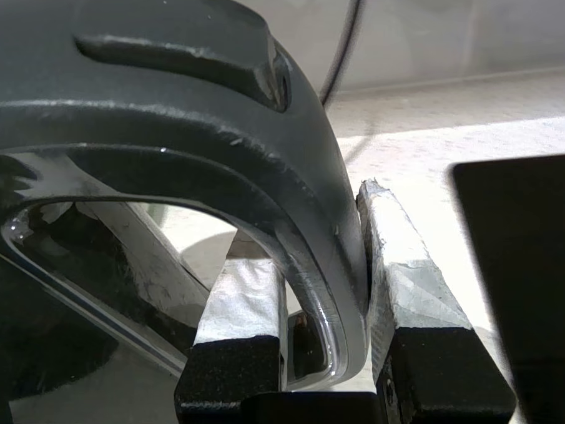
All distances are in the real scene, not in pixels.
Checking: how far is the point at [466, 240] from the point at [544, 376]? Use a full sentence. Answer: The straight-line distance between the point at [466, 240] and the point at [544, 376] is 115mm.
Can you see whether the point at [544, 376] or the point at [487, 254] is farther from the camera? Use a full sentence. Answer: Between the point at [544, 376] and the point at [487, 254], the more distant from the lens is the point at [487, 254].
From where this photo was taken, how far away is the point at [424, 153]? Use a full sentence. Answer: The point at [424, 153] is at a depth of 399mm.
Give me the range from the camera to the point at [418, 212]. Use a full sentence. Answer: From where the picture was taken, the point at [418, 212] is about 359mm away.
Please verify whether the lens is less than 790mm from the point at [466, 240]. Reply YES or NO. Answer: YES
